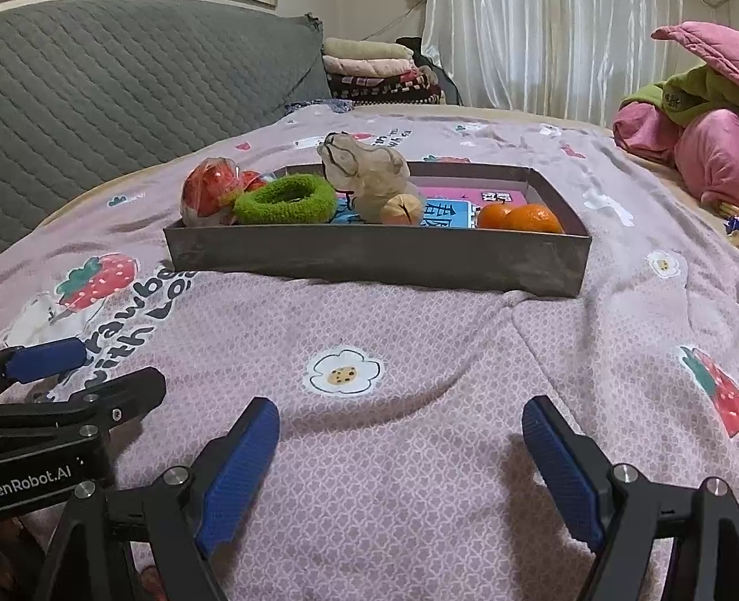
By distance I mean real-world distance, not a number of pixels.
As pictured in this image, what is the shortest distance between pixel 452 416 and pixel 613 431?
6.5cm

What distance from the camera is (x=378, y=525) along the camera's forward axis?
94 mm

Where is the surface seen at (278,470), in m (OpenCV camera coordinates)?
(-0.033, 0.059, 0.113)

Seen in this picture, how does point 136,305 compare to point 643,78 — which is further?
point 643,78

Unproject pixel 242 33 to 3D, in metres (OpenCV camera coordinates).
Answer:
(-0.511, -1.008, 1.013)

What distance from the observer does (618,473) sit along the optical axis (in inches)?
2.40

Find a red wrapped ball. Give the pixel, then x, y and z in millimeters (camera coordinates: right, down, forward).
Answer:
[207, 189], at (-119, -80, 231)

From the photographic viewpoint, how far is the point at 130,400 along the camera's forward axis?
120 millimetres

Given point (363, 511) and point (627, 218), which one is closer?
point (363, 511)

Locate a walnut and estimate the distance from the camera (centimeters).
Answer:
[402,209], 24.7 centimeters

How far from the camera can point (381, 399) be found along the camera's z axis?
0.143 metres

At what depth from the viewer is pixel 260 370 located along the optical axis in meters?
0.163

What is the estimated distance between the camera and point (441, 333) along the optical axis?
17.4 centimetres

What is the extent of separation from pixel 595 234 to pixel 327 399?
9.66 inches

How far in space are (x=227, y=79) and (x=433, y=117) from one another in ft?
2.375

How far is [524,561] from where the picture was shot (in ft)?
0.250

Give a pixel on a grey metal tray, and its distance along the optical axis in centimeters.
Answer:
(372,258), 21.0 centimeters

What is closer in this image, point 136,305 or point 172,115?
point 136,305

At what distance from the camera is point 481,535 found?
0.087 metres

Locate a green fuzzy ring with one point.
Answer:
[285,200]

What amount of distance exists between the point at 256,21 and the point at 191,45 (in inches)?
18.39

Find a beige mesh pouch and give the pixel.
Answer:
(366,171)
